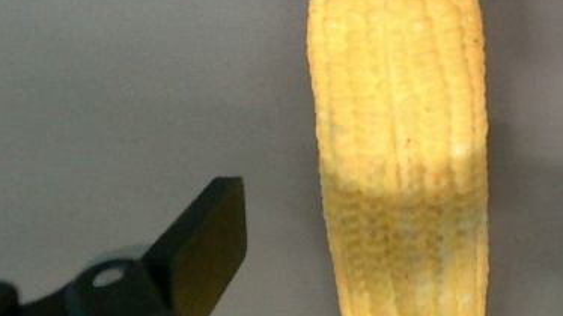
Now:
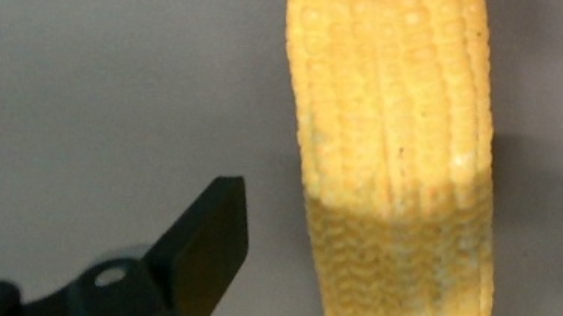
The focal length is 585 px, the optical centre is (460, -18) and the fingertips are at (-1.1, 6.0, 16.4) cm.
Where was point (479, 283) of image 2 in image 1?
[475, 262]
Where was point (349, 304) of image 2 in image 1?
[362, 278]
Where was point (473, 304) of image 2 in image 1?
[470, 280]
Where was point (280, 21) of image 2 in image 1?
[300, 30]
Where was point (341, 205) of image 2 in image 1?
[355, 190]
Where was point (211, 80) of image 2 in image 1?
[234, 82]
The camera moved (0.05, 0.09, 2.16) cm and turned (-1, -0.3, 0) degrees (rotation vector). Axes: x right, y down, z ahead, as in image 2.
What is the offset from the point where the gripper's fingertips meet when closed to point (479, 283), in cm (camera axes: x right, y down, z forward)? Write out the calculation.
Match in image 1: (475, 262)
Lens distortion: small
With the camera's turn undone = (475, 262) rotated by (1, 0.3, 0) degrees = (478, 250)
Shift in y = 250 − 283 = -33 px
Pixels from centre = 250 − (-18) = 268 px
Depth = (focal length × move down − pixels from centre × move ahead) / shift = (585 × 0.09 − 268 × 2.16) / (-33) = (52.65 − 578.88) / (-33) = -526.23 / (-33) = 15.9 cm
Right of the camera = (x − centre x) × depth / focal length = (479 − 460) × 15.9 / 585 = 0.5 cm
Down from the camera = (y − centre y) × depth / focal length = (283 − (-18)) × 15.9 / 585 = 8.2 cm
Offset = (right, down, depth) − fingertips = (0.5, 8.2, 15.9) − (-1.1, 6.0, 16.4) = (1.6, 2.2, -0.5) cm
If I closed now, would that point be between the fingertips? no
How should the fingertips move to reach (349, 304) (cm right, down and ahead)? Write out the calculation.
Match in image 1: (362, 278)
Lens distortion: small
With the camera's turn undone = (362, 278) rotated by (1, 0.3, 0) degrees = (366, 265)
Shift in y = 265 − 304 = -39 px
Pixels from centre = 265 − (-18) = 283 px
Depth = (focal length × move down − pixels from centre × move ahead) / shift = (585 × 0.09 − 283 × 2.16) / (-39) = (52.65 − 611.28) / (-39) = -558.63 / (-39) = 14.3 cm
Right of the camera = (x − centre x) × depth / focal length = (349 − 460) × 14.3 / 585 = -2.7 cm
Down from the camera = (y − centre y) × depth / focal length = (304 − (-18)) × 14.3 / 585 = 7.9 cm
Offset = (right, down, depth) − fingertips = (-2.7, 7.9, 14.3) − (-1.1, 6.0, 16.4) = (-1.6, 1.9, -2.1) cm
If I closed now, would that point be between the fingertips? maybe
